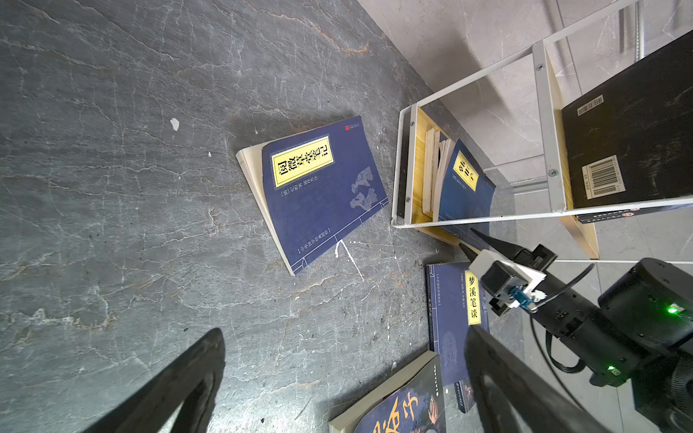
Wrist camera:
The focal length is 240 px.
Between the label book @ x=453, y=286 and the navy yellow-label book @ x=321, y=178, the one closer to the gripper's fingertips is the navy yellow-label book.
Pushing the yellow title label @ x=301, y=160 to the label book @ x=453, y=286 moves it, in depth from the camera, farther
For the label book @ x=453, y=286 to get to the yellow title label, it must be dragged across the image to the left.
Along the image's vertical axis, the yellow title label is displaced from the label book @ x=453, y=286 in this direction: up.
